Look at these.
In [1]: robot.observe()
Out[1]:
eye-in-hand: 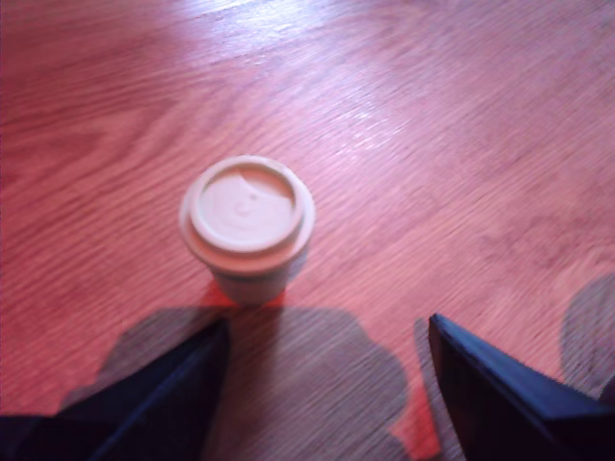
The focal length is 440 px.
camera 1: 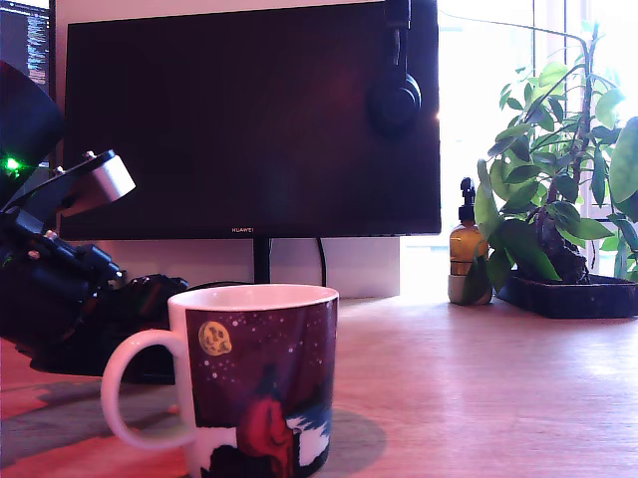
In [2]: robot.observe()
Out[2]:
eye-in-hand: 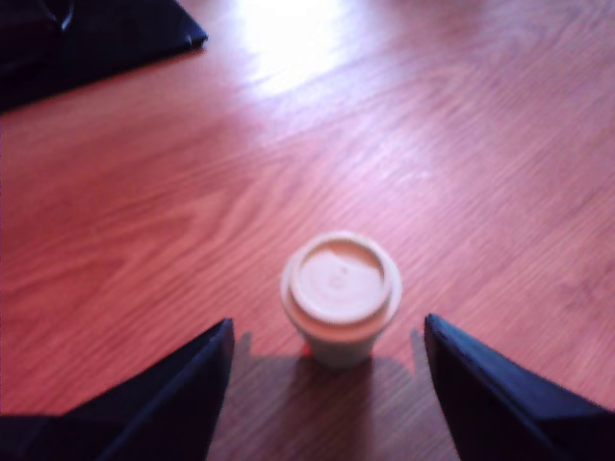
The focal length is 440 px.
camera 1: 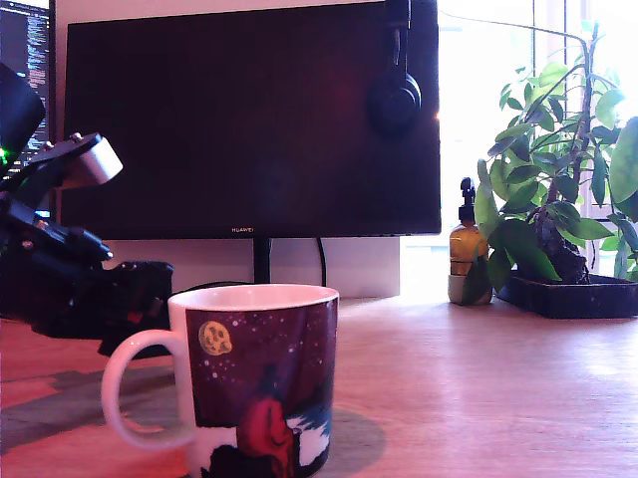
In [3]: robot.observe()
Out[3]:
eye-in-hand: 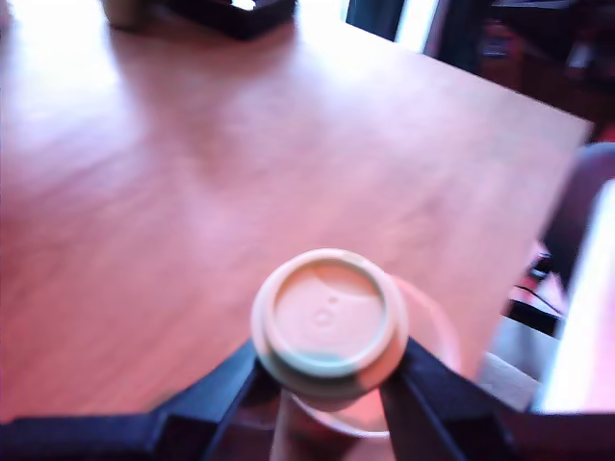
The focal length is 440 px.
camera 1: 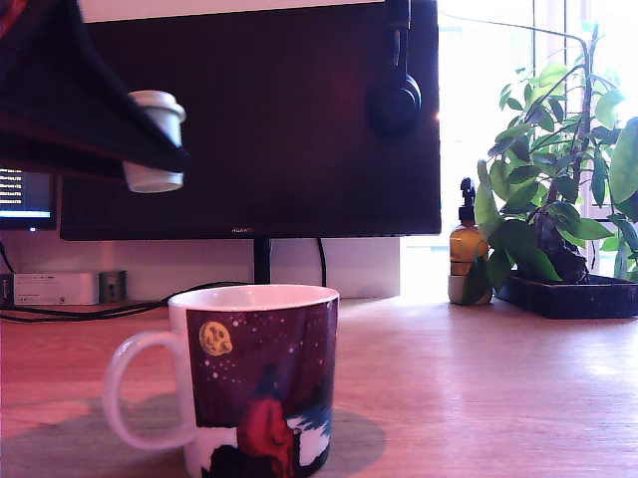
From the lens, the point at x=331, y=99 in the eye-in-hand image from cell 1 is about 8 inches away.
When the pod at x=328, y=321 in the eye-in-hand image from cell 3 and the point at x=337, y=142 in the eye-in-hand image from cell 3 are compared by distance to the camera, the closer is the pod at x=328, y=321 in the eye-in-hand image from cell 3.
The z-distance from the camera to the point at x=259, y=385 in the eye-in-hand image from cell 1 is 5 inches.
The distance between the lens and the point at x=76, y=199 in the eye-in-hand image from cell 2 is 8 inches.
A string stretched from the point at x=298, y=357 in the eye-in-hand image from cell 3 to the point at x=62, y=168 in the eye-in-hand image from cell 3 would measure 14 inches.
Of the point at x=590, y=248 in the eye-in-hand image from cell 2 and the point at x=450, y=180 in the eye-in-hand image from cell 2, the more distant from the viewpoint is the point at x=450, y=180 in the eye-in-hand image from cell 2.
